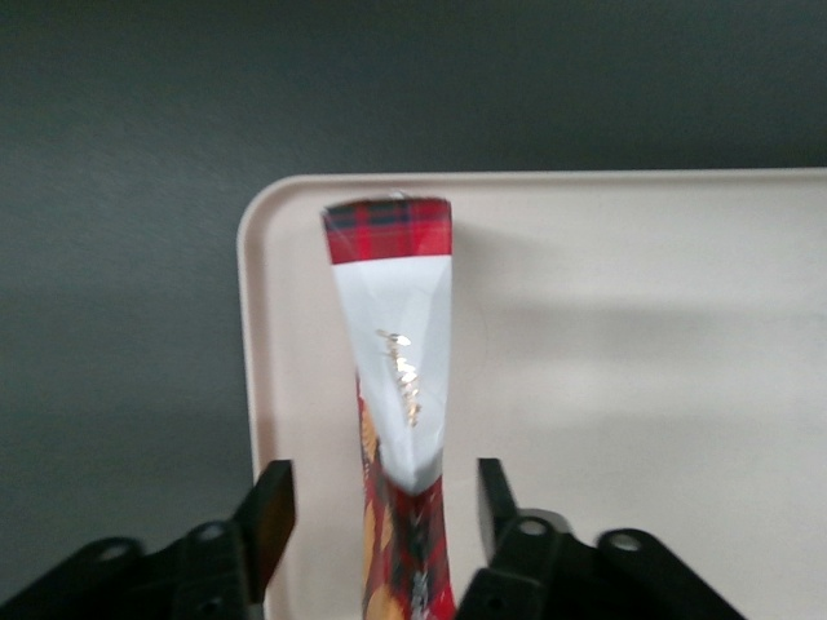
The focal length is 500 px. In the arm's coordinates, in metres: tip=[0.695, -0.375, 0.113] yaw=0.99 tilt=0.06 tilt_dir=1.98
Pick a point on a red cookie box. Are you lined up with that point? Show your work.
Red cookie box: pixel (394, 336)
Where the gripper would land: (380, 477)
Gap right in the picture ≈ 0.006 m
Gap up in the picture ≈ 0.048 m
Picture right, in the arm's axes = (cos(yaw), sin(yaw)) = (cos(0.99), sin(0.99)) = (0.549, 0.836)
Picture up, in the arm's axes = (-sin(yaw), cos(yaw)) = (-0.836, 0.549)
Move = gap right * picture right + gap up * picture up = 0.006 * (0.549, 0.836) + 0.048 * (-0.836, 0.549) = (-0.037, 0.031) m
Goal = tip + move = (0.695, -0.375) + (-0.037, 0.031) = (0.658, -0.344) m
Distance to move = sqrt((-0.037)^2 + 0.031^2) = 0.048 m
Lined up (within 0.02 m)? 0.048 >= 0.02, so no
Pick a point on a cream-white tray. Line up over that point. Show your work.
Cream-white tray: pixel (646, 324)
Where the gripper would land: (380, 477)
Gap right in the picture ≈ 0.141 m
Gap up in the picture ≈ 0.034 m
Picture right, in the arm's axes = (cos(yaw), sin(yaw)) = (cos(0.99), sin(0.99)) = (0.549, 0.836)
Picture up, in the arm's axes = (-sin(yaw), cos(yaw)) = (-0.836, 0.549)
Move = gap right * picture right + gap up * picture up = 0.141 * (0.549, 0.836) + 0.034 * (-0.836, 0.549) = (0.049, 0.137) m
Goal = tip + move = (0.695, -0.375) + (0.049, 0.137) = (0.744, -0.238) m
Distance to move = sqrt(0.049^2 + 0.137^2) = 0.145 m
Lined up before the move (within 0.02 m)? 0.145 >= 0.02, so no
